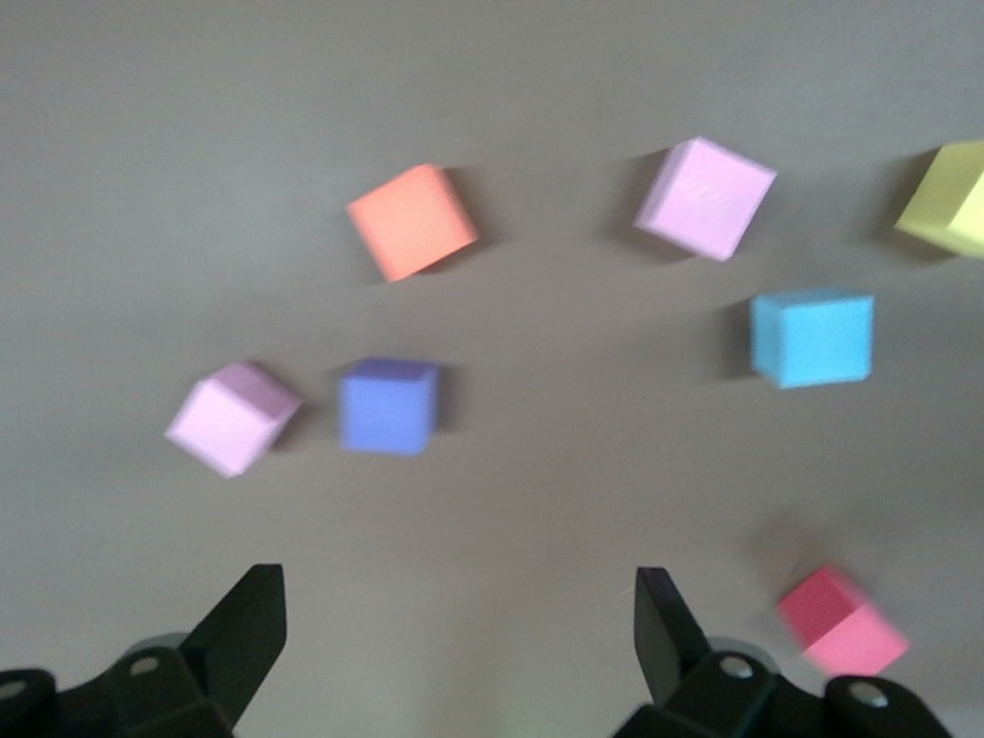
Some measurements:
Q: Work out how much the end effector should move sideways and vertically to point at the orange cube located at 409,222. Answer in m. Round it. Return JSON. Count left and down as positive.
A: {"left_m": 0.05, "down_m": -0.15}
Q: Could you tell me how far to the left or right the purple cube located at 385,408 is from the fingers in m? Round it. Return JSON. Positive means left.
A: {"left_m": 0.08}
Q: How far forward along the approach axis does the orange cube located at 409,222 sit relative to the gripper's fingertips in m? Round it. Return JSON.
A: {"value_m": 0.27}
Q: Gripper fingertips — closer to the light-blue cube located at 812,337 or the yellow cube located at 952,197? Return JSON.
A: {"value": "light-blue cube"}
Q: vertical gripper-frame offset to the purple cube located at 385,408 in m? Round it. Return JSON. Count down as positive.
A: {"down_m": -0.01}
Q: The gripper needs to line up with the pink cube located at 231,418; what side-to-side move does that take in m? Round it. Return JSON. Count left as positive.
A: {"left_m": 0.20}
